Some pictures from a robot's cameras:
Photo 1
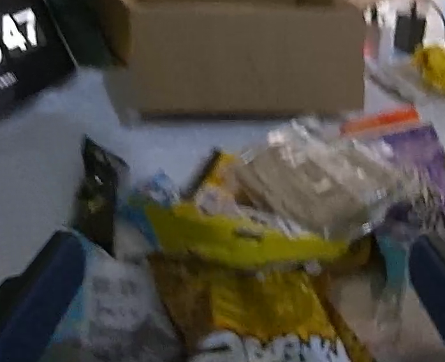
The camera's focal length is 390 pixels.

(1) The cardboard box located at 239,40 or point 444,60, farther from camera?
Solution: point 444,60
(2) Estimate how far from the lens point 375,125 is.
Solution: 34.9 centimeters
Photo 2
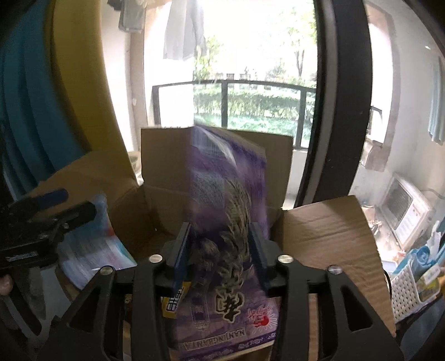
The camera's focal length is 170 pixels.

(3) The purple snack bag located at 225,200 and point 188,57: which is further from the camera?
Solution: point 188,57
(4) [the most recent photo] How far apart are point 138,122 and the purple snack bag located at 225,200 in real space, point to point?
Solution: 185.4 centimeters
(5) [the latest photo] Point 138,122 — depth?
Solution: 161.3 centimeters
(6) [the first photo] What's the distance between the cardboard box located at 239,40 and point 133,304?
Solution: 28.9 centimeters
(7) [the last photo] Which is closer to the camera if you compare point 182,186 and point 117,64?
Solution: point 182,186
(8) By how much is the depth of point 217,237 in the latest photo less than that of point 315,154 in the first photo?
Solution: 18.9 centimeters
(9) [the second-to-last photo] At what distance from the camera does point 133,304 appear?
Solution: 18.8 centimeters
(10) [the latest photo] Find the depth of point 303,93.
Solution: 131.7 centimeters
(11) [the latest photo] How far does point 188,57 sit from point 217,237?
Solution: 99.5 centimeters
